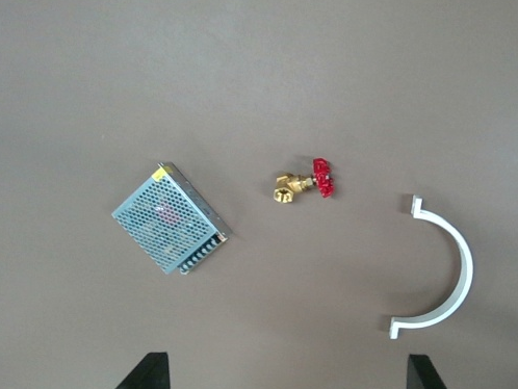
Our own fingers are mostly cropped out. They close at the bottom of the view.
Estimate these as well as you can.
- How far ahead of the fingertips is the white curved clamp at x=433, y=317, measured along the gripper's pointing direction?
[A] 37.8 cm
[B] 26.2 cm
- A
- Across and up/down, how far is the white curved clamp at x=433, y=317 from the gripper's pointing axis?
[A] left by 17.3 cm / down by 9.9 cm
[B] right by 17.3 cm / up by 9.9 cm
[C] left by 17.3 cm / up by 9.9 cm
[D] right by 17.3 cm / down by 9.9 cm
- D
